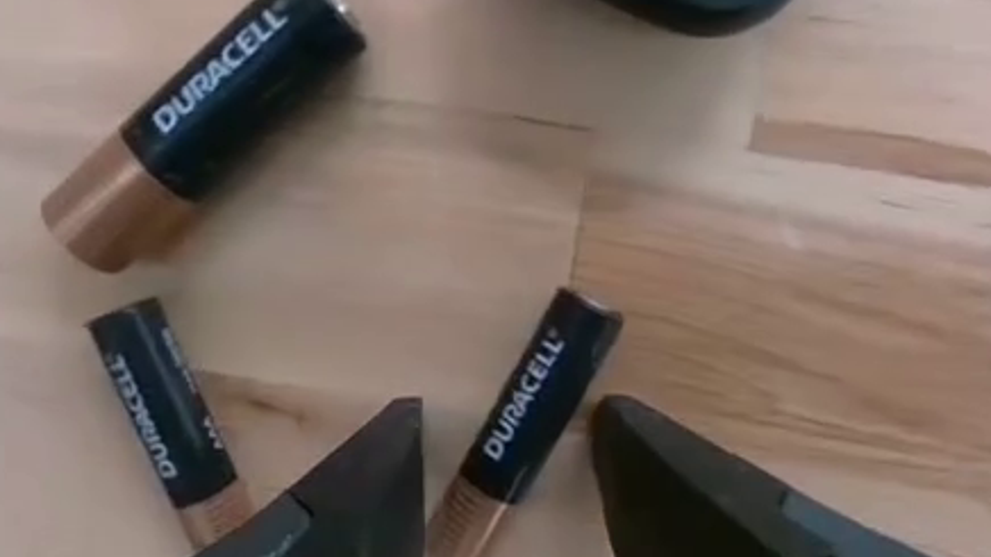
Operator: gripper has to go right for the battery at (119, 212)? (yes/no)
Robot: No.
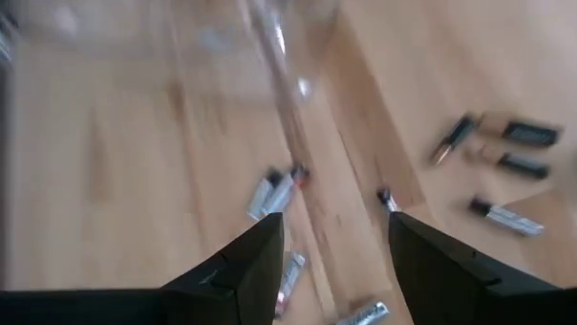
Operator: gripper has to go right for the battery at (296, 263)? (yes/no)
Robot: No.
